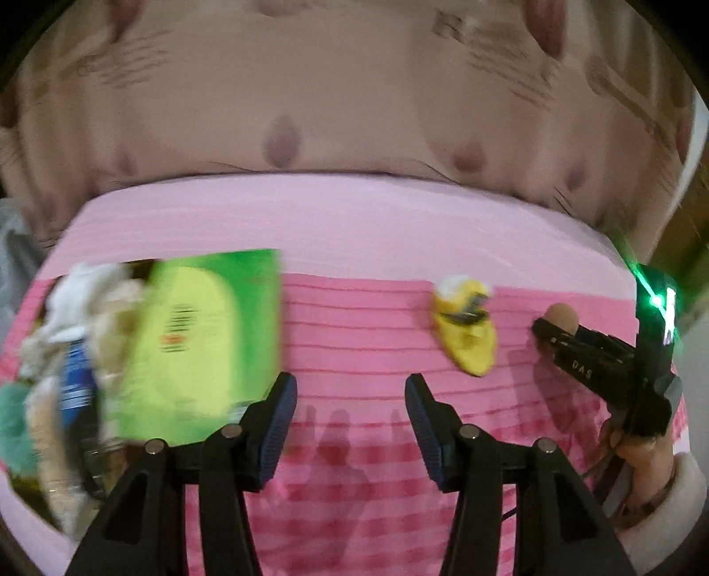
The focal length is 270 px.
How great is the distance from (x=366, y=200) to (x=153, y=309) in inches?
11.06

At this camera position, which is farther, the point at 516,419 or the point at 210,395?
the point at 516,419

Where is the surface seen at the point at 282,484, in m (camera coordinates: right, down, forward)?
(-0.043, 0.115, 0.141)

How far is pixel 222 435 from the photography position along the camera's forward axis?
0.071 meters

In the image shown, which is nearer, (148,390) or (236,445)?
(236,445)

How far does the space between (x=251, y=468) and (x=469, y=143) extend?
1.465 ft

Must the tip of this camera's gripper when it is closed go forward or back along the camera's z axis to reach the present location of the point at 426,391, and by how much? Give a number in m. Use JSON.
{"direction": "back", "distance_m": 0.032}

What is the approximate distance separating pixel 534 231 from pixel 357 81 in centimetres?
34.7

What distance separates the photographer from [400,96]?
0.282 metres

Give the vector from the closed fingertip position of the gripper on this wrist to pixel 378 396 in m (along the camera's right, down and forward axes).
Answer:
(0.020, 0.031, 0.054)

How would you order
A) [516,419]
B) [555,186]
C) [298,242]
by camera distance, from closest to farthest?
[516,419], [298,242], [555,186]

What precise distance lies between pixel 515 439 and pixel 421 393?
14.3 cm

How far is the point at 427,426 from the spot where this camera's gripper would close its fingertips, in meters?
0.055

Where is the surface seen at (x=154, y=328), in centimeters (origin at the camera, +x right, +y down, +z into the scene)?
(-11.9, 1.5, 13.3)

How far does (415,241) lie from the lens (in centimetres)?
29.5

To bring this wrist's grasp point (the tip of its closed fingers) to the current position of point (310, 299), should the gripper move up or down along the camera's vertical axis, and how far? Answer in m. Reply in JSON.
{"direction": "up", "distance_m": 0.039}

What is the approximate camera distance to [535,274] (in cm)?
28.9

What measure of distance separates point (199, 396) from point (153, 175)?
439 mm

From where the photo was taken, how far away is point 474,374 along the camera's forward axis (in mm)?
198

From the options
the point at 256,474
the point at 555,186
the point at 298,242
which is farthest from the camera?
the point at 555,186

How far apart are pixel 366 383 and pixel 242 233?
0.686 ft

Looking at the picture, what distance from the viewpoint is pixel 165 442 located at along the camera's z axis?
2.50 inches

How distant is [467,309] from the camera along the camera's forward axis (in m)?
0.206

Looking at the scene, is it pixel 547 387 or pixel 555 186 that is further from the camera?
pixel 555 186

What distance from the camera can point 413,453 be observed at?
16.0 centimetres

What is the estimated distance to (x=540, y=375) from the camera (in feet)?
0.660

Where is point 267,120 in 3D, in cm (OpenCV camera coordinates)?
(-11.5, -25.5, 30.1)
